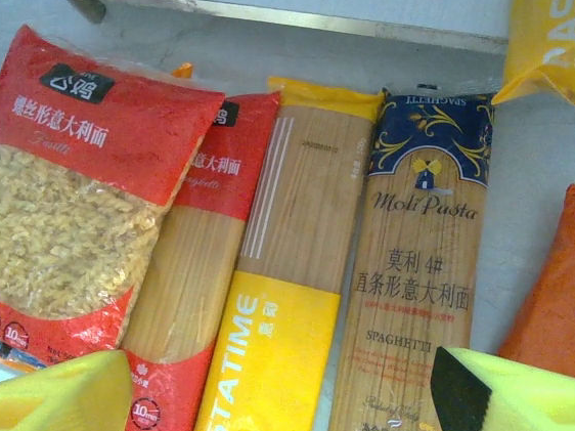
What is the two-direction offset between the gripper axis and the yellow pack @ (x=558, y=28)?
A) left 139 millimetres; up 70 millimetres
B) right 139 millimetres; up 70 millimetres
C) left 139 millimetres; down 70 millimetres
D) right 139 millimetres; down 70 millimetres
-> B
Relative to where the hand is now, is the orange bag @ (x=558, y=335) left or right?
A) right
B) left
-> A
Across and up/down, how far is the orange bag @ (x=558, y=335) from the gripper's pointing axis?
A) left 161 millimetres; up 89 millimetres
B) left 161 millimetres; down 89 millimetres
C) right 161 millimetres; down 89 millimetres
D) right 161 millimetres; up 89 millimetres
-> C
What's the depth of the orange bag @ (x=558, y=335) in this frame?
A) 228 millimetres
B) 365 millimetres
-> A
